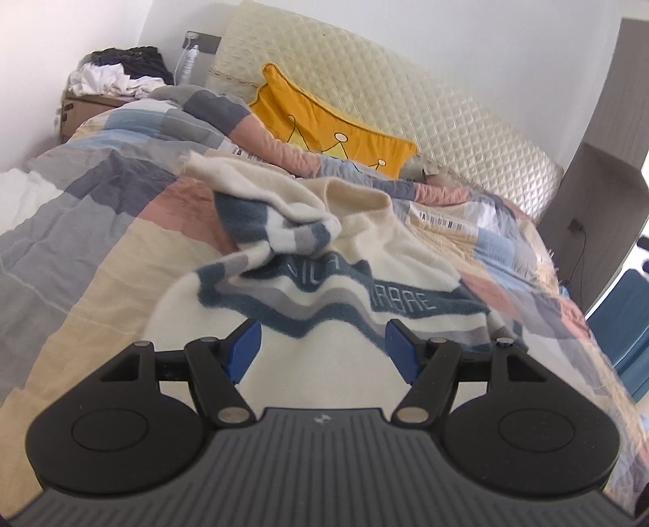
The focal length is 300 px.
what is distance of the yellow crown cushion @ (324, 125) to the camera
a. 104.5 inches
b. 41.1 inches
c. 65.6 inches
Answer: b.
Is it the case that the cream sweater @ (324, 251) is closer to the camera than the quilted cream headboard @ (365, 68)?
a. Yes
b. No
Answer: a.
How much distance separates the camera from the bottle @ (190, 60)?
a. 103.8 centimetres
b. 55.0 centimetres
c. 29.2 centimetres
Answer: a.
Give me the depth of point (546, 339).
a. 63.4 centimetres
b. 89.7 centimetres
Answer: a.
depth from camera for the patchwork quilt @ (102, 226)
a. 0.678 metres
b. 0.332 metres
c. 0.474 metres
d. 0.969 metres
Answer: b.
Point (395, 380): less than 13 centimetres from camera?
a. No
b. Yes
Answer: a.
